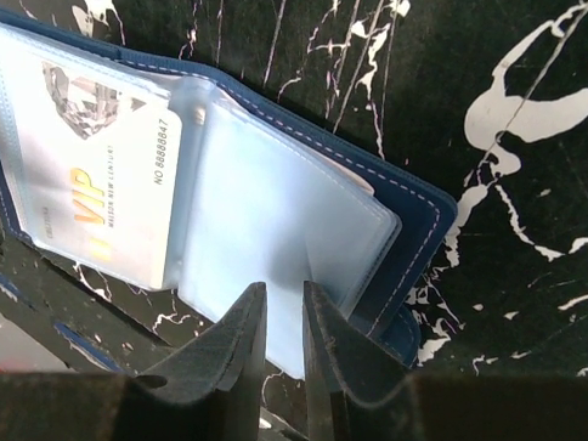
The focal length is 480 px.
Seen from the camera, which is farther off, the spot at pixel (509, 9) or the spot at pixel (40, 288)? The spot at pixel (40, 288)
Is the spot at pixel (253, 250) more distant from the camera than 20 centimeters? No
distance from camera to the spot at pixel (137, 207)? Roughly 15.9 centimeters
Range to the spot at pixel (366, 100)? Roughly 11.5 centimeters
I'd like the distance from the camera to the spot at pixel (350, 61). Roughly 11.2 centimeters
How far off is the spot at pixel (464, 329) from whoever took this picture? Roughly 13.7 centimeters
